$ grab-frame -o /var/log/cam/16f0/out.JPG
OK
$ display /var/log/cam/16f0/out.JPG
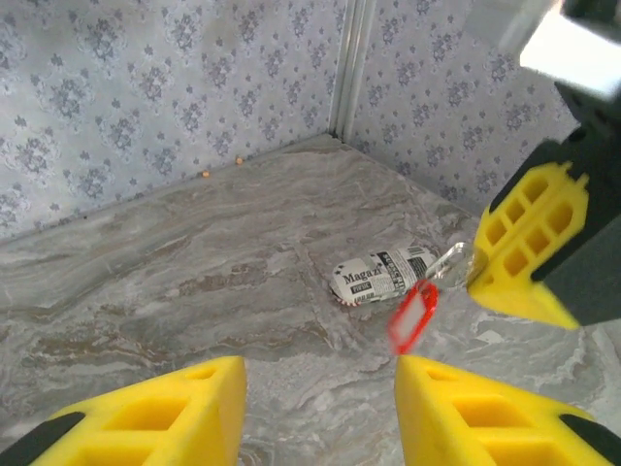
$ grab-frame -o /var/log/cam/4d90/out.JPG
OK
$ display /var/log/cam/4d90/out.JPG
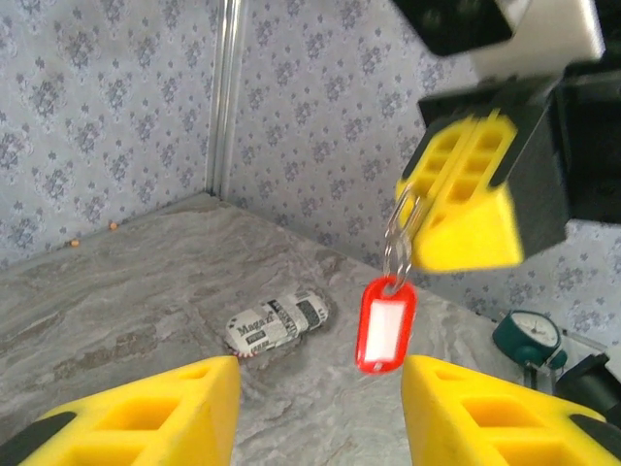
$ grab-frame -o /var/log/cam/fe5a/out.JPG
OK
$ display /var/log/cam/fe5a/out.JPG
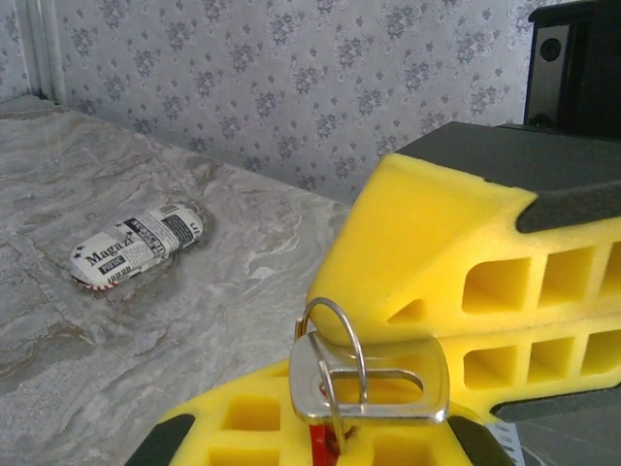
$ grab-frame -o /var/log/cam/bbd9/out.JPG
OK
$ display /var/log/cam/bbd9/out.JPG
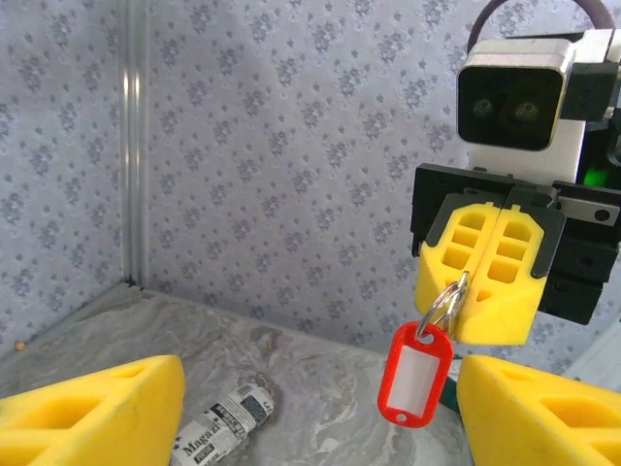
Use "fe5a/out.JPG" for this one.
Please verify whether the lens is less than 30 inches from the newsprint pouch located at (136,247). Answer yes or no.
yes

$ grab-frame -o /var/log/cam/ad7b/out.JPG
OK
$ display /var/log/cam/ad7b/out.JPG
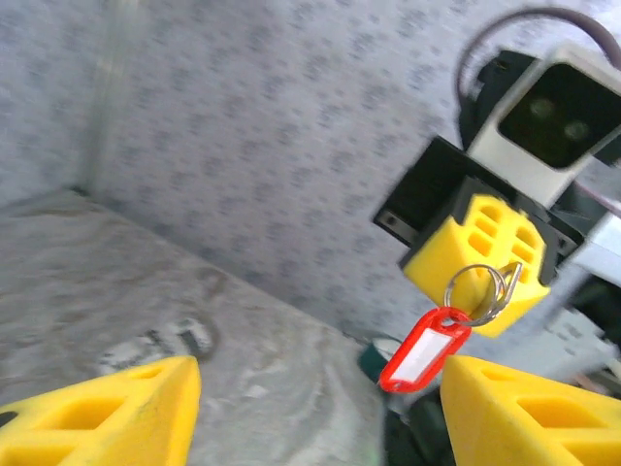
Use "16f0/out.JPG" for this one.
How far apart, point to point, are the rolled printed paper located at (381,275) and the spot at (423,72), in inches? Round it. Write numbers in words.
eighteen inches

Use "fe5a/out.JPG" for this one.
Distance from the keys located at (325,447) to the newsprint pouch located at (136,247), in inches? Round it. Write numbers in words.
seventeen inches

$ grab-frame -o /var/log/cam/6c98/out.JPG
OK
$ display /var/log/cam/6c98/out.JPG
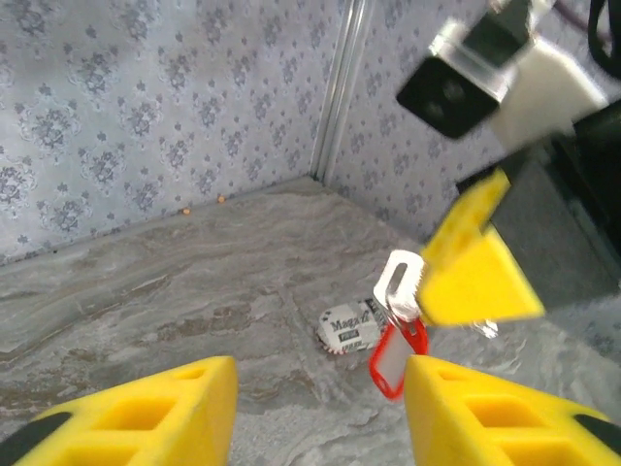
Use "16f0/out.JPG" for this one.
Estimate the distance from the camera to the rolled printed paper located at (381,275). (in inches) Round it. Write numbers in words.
nineteen inches

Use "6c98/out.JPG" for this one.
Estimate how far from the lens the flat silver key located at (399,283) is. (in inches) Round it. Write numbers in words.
six inches

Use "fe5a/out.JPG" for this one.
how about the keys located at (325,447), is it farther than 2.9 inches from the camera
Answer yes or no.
no

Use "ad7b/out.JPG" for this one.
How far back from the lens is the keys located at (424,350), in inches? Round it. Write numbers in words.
six inches

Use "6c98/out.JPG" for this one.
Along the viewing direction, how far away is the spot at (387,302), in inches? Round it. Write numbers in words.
six inches

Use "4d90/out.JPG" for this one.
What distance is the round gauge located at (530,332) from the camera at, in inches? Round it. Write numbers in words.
twenty-three inches

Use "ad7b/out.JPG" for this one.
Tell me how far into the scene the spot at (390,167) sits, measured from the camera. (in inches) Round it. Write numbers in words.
twenty-eight inches

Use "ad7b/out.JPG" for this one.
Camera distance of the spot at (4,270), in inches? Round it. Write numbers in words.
twenty-one inches

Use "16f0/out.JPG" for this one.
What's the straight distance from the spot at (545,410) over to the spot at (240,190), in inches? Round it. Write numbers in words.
twenty-five inches

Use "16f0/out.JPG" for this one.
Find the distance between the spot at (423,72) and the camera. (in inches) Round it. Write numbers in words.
twenty-nine inches

